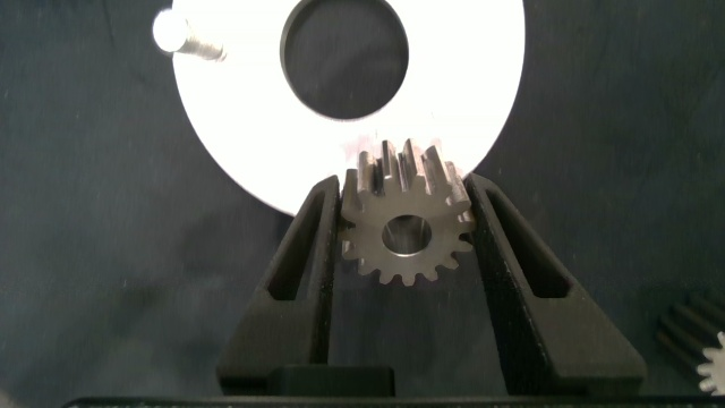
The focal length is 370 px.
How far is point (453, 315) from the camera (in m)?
0.177
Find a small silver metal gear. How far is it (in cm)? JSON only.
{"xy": [406, 203], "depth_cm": 10.4}
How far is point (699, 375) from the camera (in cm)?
15.3
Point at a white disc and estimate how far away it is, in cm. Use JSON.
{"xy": [278, 145], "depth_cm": 15.6}
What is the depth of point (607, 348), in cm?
6.5
